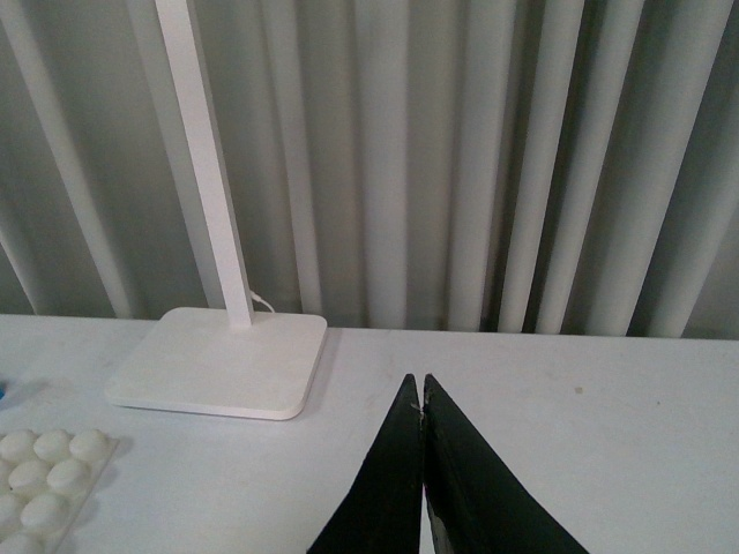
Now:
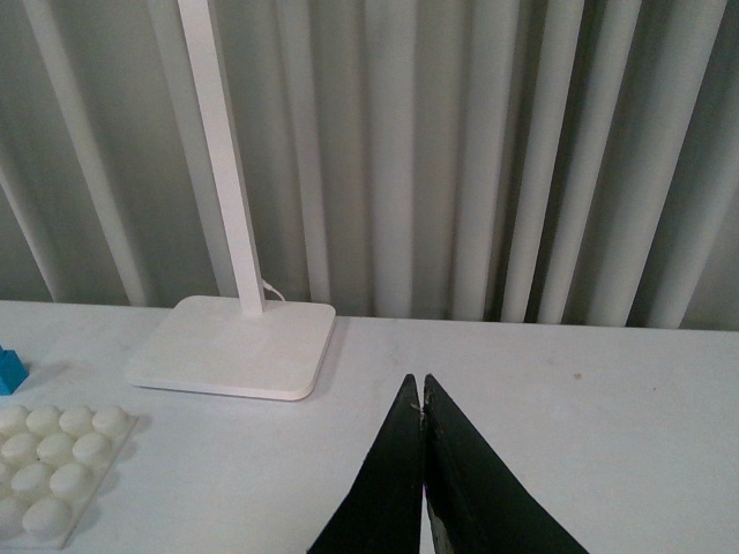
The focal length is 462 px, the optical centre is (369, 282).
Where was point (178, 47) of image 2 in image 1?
[158, 49]
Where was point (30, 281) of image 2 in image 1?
[9, 291]
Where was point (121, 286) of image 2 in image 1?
[106, 297]
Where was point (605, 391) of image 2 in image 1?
[608, 406]
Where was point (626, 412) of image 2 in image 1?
[630, 428]
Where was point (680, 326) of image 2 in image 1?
[682, 335]
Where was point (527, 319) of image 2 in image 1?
[525, 329]
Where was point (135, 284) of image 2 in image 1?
[120, 295]
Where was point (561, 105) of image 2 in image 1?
[561, 108]
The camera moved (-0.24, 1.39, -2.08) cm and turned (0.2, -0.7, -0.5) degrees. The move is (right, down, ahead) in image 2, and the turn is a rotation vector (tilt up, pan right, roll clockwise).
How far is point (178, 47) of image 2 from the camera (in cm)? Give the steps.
In image 1: (158, 49)
Lens distortion: small
Corrected for the turn = (158, 49) rotated by (-0.2, 0.7, 0.5) degrees = (167, 50)
Disparity in x = 167 - 178 = -11 px
Pixels from centre = 167 - 369 = -202 px
Depth = (focal length · move right - pixels from centre · move ahead) / disparity = (462 · (-0.24) - (-202) · (-2.08)) / (-11) = (-110.88 - 420.16) / (-11) = -531.04 / (-11) = 48.3 cm
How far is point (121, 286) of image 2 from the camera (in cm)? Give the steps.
In image 1: (106, 297)
Lens distortion: small
Corrected for the turn = (106, 297) rotated by (-0.2, 0.7, 0.5) degrees = (113, 296)
Disparity in y = 296 - 286 = 10 px
Pixels from centre = 296 - 282 = 14 px
Depth = (focal length · move down - pixels from centre · move ahead) / disparity = (462 · 1.39 - 14 · (-2.08)) / 10 = (642.18 - (-29.12)) / 10 = 671.3 / 10 = 67.1 cm
